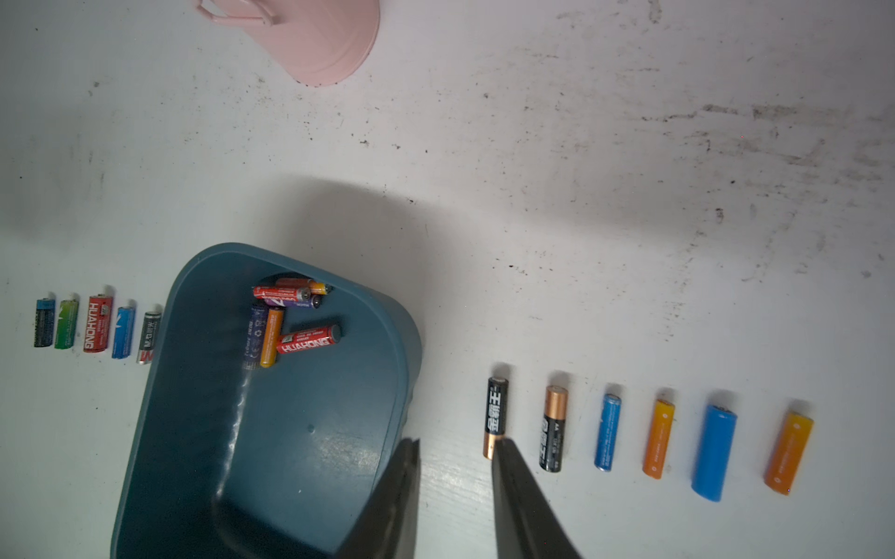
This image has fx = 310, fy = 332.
### Which side of the fingers is the red battery at pixel (100, 303) on, and how far over?
Laterally, the red battery at pixel (100, 303) lies away from the gripper tips by 318 mm left.

### The dark teal plastic storage box at pixel (262, 451) on the left side of the tool? (yes/no)
yes

### Tell me the sideways offset of the small orange battery at pixel (275, 317) relative to the end effector.
Measured sideways from the fingers, the position of the small orange battery at pixel (275, 317) is 136 mm left.

